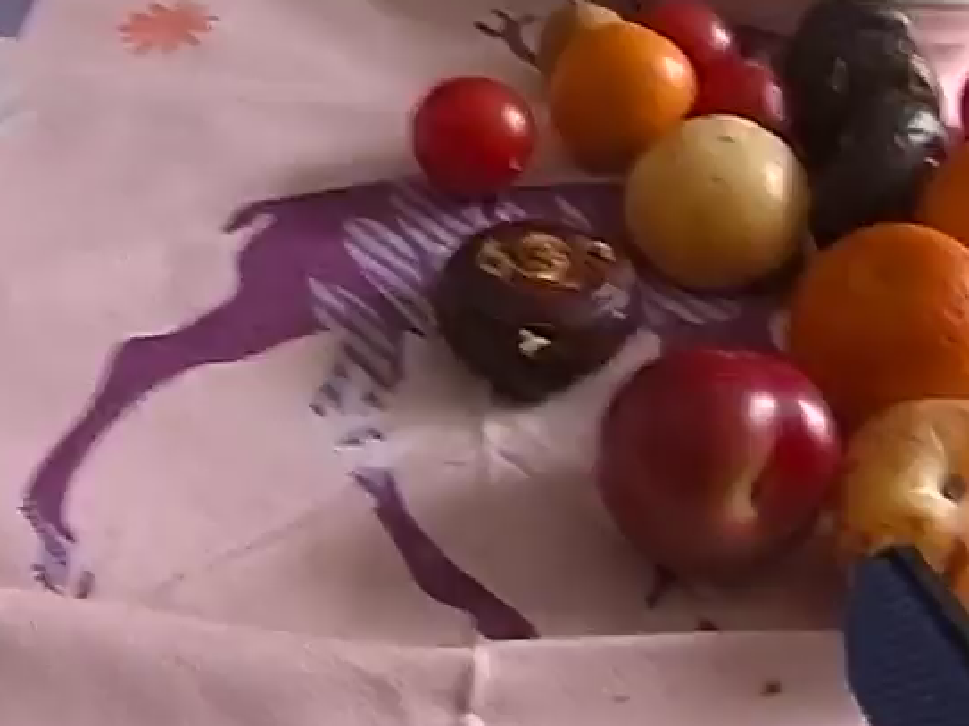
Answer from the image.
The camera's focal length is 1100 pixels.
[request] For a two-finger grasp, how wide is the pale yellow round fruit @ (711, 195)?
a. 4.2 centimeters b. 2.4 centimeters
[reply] a
